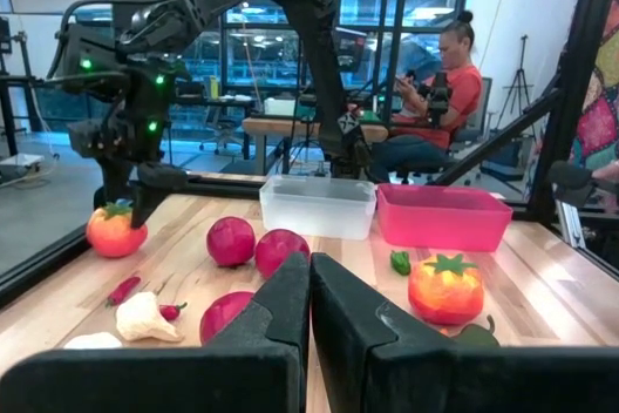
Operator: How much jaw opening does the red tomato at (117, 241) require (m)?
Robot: My estimate is 0.065 m.
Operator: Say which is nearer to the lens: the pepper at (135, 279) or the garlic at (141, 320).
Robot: The garlic is nearer the lens.
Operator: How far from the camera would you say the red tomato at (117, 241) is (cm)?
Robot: Roughly 49.7 cm from the viewpoint.
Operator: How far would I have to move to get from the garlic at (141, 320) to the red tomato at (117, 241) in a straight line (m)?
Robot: My estimate is 0.177 m.
